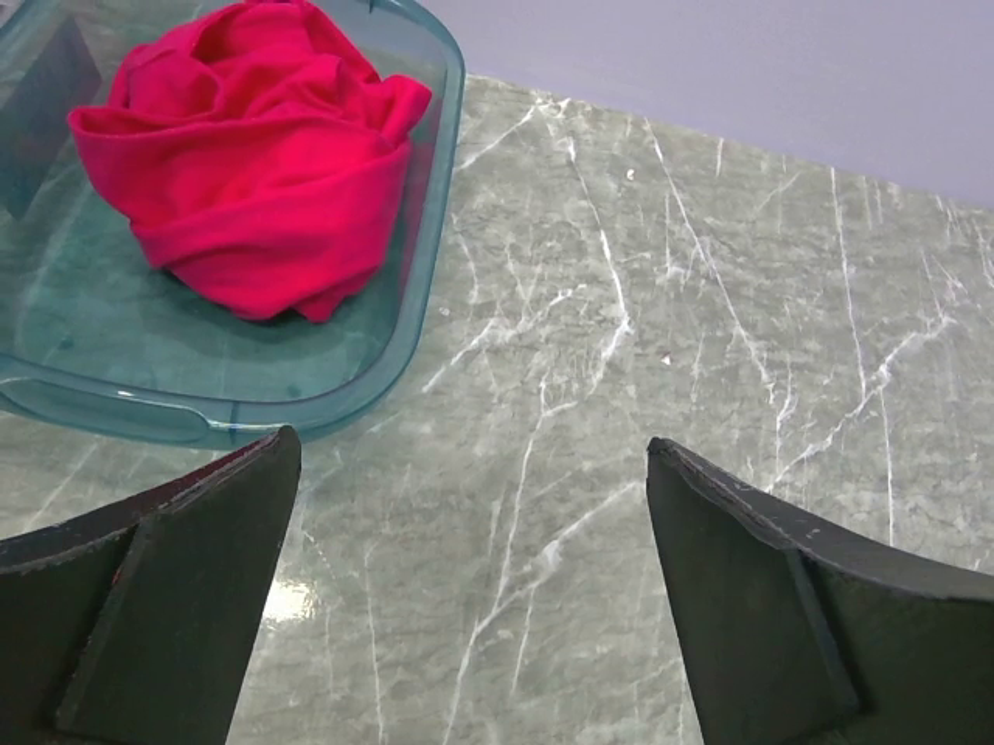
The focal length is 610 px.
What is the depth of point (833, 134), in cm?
65.2
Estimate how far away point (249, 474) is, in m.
0.120
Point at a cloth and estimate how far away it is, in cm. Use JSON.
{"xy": [246, 143], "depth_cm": 32.8}
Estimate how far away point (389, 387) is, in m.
0.302
